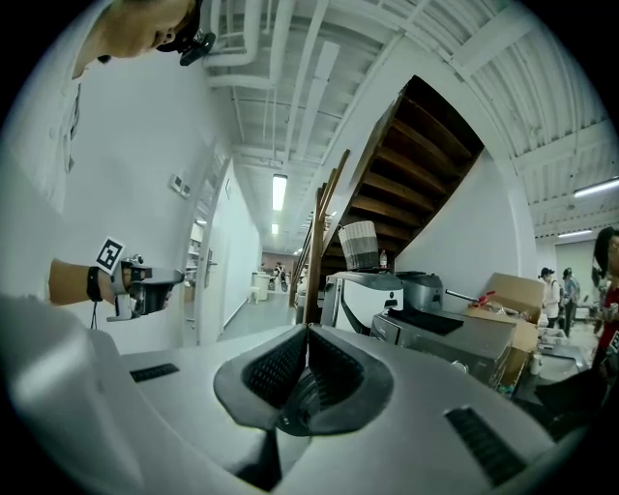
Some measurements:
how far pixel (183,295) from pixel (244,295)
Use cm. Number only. 255
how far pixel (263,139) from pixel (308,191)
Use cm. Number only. 135
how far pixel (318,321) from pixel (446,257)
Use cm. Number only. 190
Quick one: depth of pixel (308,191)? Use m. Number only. 2.57
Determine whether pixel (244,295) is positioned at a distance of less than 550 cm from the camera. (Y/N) Y
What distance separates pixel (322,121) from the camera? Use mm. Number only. 1251
